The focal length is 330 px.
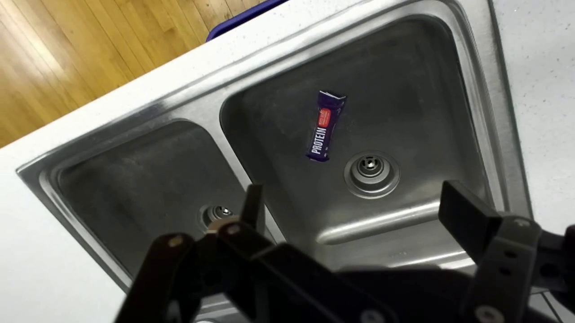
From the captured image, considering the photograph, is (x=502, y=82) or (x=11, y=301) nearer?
(x=502, y=82)

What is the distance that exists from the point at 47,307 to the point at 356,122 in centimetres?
90.6

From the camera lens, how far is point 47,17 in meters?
1.568

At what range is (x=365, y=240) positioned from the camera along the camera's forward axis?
0.687m

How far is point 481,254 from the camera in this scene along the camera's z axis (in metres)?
0.132

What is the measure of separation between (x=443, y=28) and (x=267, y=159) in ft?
1.251

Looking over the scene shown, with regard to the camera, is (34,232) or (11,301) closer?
(34,232)

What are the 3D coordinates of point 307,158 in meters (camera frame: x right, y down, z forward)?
(0.037, -0.009, 0.665)

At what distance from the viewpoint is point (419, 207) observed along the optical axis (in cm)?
66.3

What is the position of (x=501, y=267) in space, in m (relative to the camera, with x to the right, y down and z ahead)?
(0.057, 0.028, 0.088)

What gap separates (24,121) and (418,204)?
84.45 inches

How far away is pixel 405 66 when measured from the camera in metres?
0.552

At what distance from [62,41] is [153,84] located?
1.494 meters

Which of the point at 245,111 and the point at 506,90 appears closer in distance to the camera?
the point at 506,90

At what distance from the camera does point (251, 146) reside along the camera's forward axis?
62.7 cm

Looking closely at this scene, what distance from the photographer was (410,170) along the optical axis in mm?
648

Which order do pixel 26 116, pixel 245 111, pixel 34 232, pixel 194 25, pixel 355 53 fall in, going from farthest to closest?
pixel 26 116, pixel 194 25, pixel 34 232, pixel 245 111, pixel 355 53

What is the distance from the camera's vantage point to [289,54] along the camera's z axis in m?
0.461

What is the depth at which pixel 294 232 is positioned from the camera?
0.676m

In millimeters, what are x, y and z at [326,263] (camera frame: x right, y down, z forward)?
(77, 212, 690)

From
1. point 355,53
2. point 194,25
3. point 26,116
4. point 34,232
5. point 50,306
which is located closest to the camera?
point 355,53

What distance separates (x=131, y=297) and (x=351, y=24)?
0.423 meters

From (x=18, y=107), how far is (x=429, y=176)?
2.157 metres
